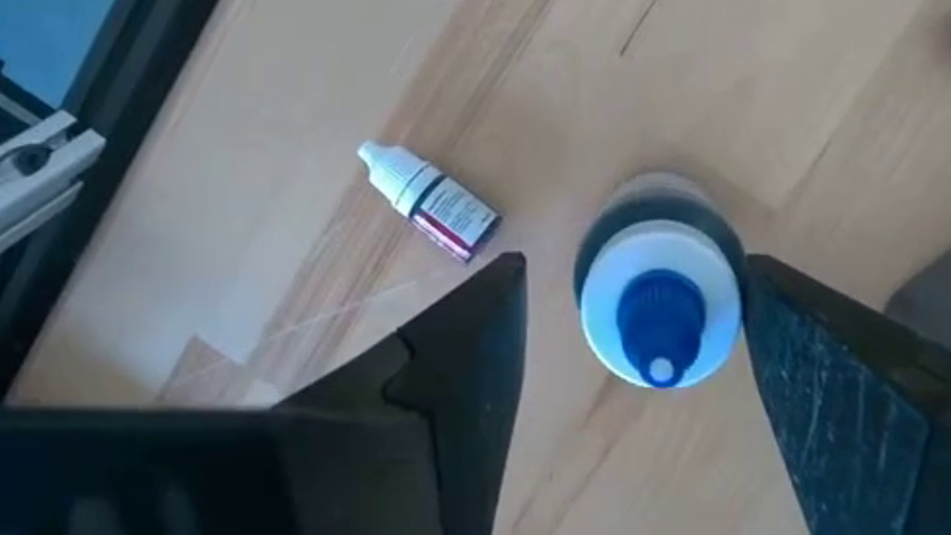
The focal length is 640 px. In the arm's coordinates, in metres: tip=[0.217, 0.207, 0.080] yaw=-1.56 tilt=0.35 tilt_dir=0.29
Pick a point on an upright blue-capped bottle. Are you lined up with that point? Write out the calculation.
Upright blue-capped bottle: pixel (658, 304)
Spot straight below the gripper: (633, 299)
Offset right in the picture: about 0.003 m
Offset up in the picture: about 0.003 m
Picture right, in the arm's axes = (cos(yaw), sin(yaw)) = (cos(-1.56), sin(-1.56)) = (0.011, -1.000)
Picture up, in the arm's axes = (-sin(yaw), cos(yaw)) = (1.000, 0.011)
Move = offset right * picture right + offset up * picture up = 0.003 * (0.011, -1.000) + 0.003 * (1.000, 0.011) = (0.003, -0.003) m
Target = tip + move = (0.217, 0.207) + (0.003, -0.003) = (0.220, 0.204) m
Distance to move = sqrt(0.003^2 + (-0.003)^2) = 0.004 m
Lined up (within 0.02 m)? 0.004 < 0.02, so yes
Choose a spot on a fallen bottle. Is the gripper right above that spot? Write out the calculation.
Fallen bottle: pixel (426, 203)
Spot straight below the gripper: (633, 299)
Offset right in the picture: about -0.061 m
Offset up in the picture: about 0.013 m
Picture right, in the arm's axes = (cos(yaw), sin(yaw)) = (cos(-1.56), sin(-1.56)) = (0.011, -1.000)
Picture up, in the arm's axes = (-sin(yaw), cos(yaw)) = (1.000, 0.011)
Move = offset right * picture right + offset up * picture up = -0.061 * (0.011, -1.000) + 0.013 * (1.000, 0.011) = (0.012, 0.061) m
Target = tip + move = (0.217, 0.207) + (0.012, 0.061) = (0.229, 0.268) m
Distance to move = sqrt(0.012^2 + 0.061^2) = 0.062 m
Lined up (within 0.02 m)? 0.062 >= 0.02, so no
